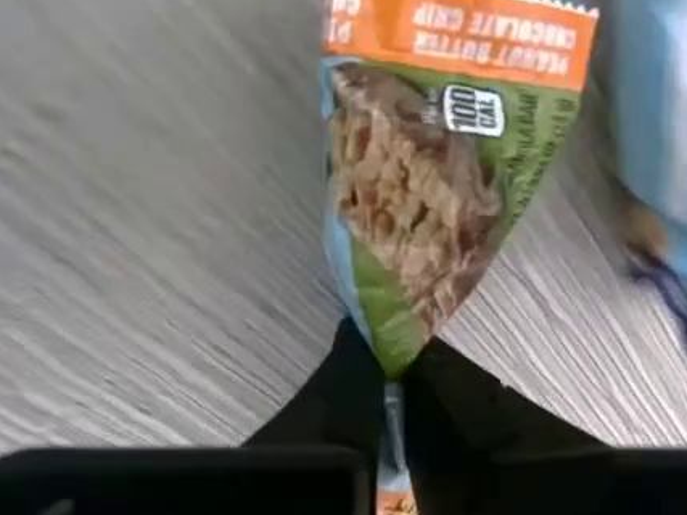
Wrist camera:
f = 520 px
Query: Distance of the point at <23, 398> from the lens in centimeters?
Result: 10.8 centimeters.
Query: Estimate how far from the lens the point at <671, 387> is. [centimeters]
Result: Maybe 16.0 centimeters.
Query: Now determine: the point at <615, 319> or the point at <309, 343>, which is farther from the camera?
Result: The point at <615, 319> is more distant.
